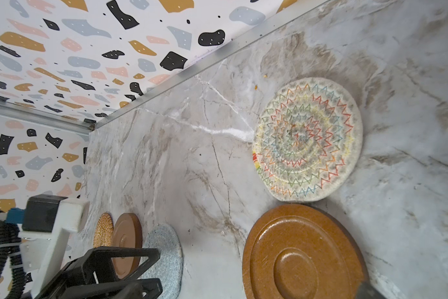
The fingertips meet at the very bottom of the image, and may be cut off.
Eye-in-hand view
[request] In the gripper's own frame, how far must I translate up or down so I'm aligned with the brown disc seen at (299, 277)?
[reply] Move the gripper 0.068 meters down.
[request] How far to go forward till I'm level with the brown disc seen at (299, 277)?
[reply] Looks like 0.062 meters.
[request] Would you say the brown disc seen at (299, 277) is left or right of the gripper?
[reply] Right, as far as I can tell.
